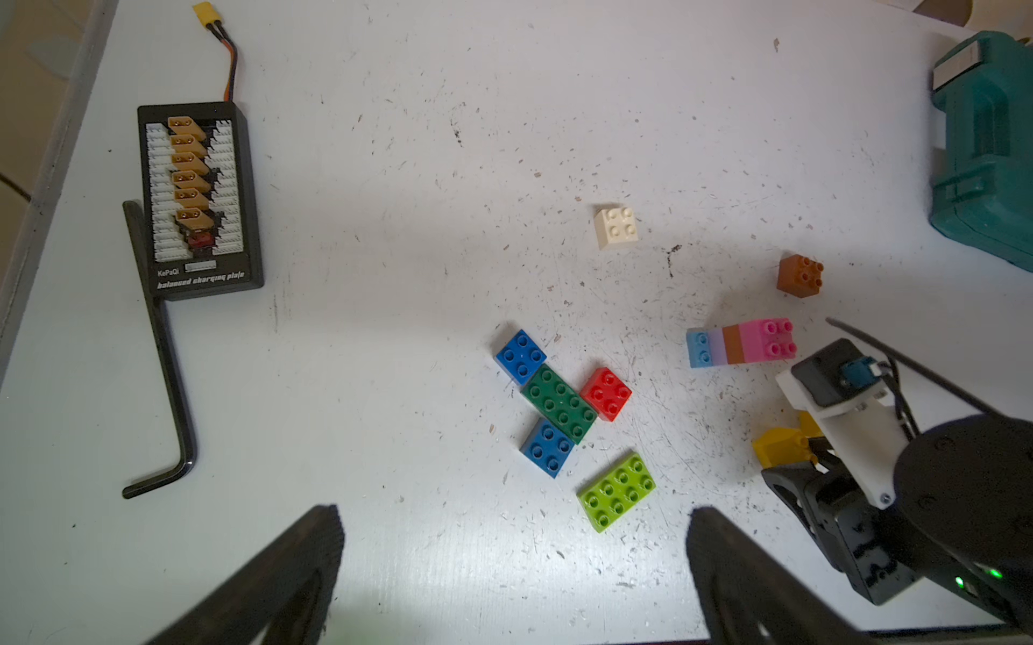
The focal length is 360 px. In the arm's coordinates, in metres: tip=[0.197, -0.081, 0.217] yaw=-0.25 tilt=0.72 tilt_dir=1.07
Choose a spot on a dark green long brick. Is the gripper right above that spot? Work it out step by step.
Dark green long brick: at (559, 402)
Where the gripper would land: (461, 446)
Offset right in the image ≈ 0.080 m
Offset up in the image ≈ 0.033 m
Image right, in the arm's axes = (cos(yaw), sin(yaw)) = (cos(-0.25), sin(-0.25)) = (0.969, -0.247)
Image up, in the arm's axes = (-sin(yaw), cos(yaw)) = (0.247, 0.969)
Move = offset right · image right + offset up · image up = 0.080 · (0.969, -0.247) + 0.033 · (0.247, 0.969) = (0.086, 0.012) m
New position = tip + move = (0.197, -0.081) + (0.086, 0.012) = (0.283, -0.069) m
Distance to move = √(0.086² + 0.012²) = 0.087 m
Lined up (within 0.02 m)? 0.087 ≥ 0.02, so no
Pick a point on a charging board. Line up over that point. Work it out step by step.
Charging board: at (194, 196)
Where the gripper would land: (461, 446)
Offset right in the image ≈ -0.205 m
Offset up in the image ≈ 0.175 m
Image right, in the arm's axes = (cos(yaw), sin(yaw)) = (cos(-0.25), sin(-0.25)) = (0.969, -0.247)
Image up, in the arm's axes = (-sin(yaw), cos(yaw)) = (0.247, 0.969)
Move = offset right · image right + offset up · image up = -0.205 · (0.969, -0.247) + 0.175 · (0.247, 0.969) = (-0.155, 0.220) m
New position = tip + move = (0.197, -0.081) + (-0.155, 0.220) = (0.042, 0.139) m
Distance to move = √((-0.155)² + 0.220²) = 0.269 m
Lined up to begin with (within 0.02 m)? 0.269 ≥ 0.02, so no
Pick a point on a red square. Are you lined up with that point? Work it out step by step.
Red square: at (606, 392)
Where the gripper would land: (461, 446)
Offset right in the image ≈ 0.119 m
Offset up in the image ≈ 0.041 m
Image right, in the arm's axes = (cos(yaw), sin(yaw)) = (cos(-0.25), sin(-0.25)) = (0.969, -0.247)
Image up, in the arm's axes = (-sin(yaw), cos(yaw)) = (0.247, 0.969)
Move = offset right · image right + offset up · image up = 0.119 · (0.969, -0.247) + 0.041 · (0.247, 0.969) = (0.125, 0.010) m
New position = tip + move = (0.197, -0.081) + (0.125, 0.010) = (0.322, -0.071) m
Distance to move = √(0.125² + 0.010²) = 0.125 m
Lined up (within 0.02 m)? 0.125 ≥ 0.02, so no
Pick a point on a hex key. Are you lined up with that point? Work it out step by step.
Hex key: at (168, 363)
Where the gripper would land: (461, 446)
Offset right in the image ≈ -0.214 m
Offset up in the image ≈ 0.060 m
Image right, in the arm's axes = (cos(yaw), sin(yaw)) = (cos(-0.25), sin(-0.25)) = (0.969, -0.247)
Image up, in the arm's axes = (-sin(yaw), cos(yaw)) = (0.247, 0.969)
Move = offset right · image right + offset up · image up = -0.214 · (0.969, -0.247) + 0.060 · (0.247, 0.969) = (-0.193, 0.111) m
New position = tip + move = (0.197, -0.081) + (-0.193, 0.111) = (0.004, 0.030) m
Distance to move = √((-0.193)² + 0.111²) = 0.223 m
Lined up (within 0.02 m)? 0.223 ≥ 0.02, so no
